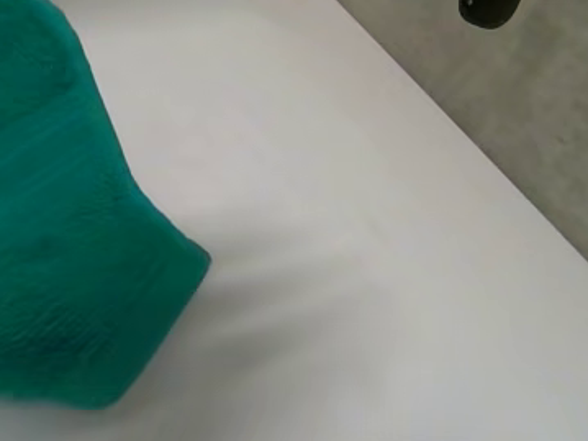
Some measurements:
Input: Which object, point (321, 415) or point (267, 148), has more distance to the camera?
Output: point (267, 148)
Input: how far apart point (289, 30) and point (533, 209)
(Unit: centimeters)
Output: 26.5
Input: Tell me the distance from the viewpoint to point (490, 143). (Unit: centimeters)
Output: 62.2
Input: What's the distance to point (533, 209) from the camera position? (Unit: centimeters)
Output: 59.4
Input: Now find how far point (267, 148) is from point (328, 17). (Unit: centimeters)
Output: 30.0
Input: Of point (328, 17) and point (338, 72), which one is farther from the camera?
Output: point (328, 17)
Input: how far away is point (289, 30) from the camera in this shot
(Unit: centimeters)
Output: 54.8
